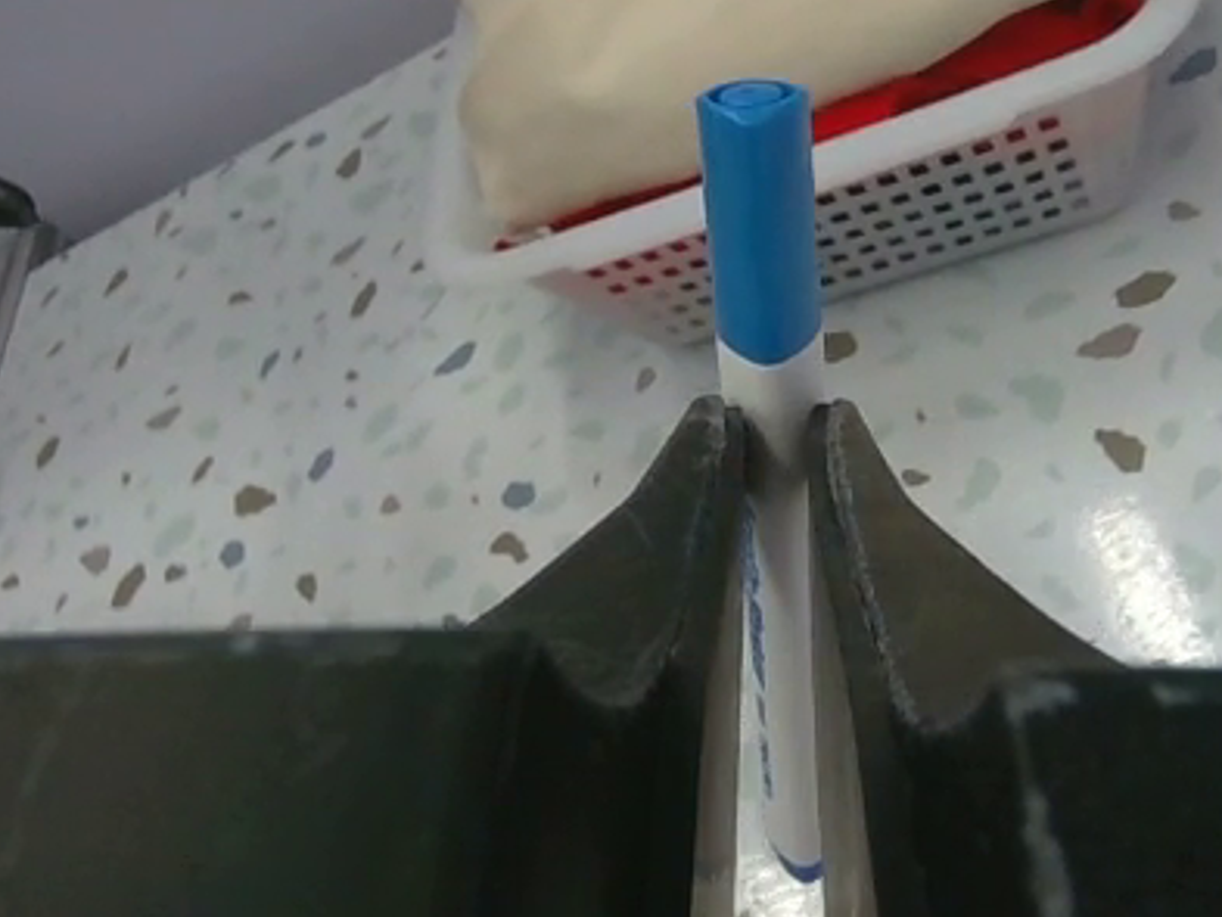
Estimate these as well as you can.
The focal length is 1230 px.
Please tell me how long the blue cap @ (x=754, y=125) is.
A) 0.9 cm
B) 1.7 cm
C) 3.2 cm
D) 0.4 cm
C) 3.2 cm

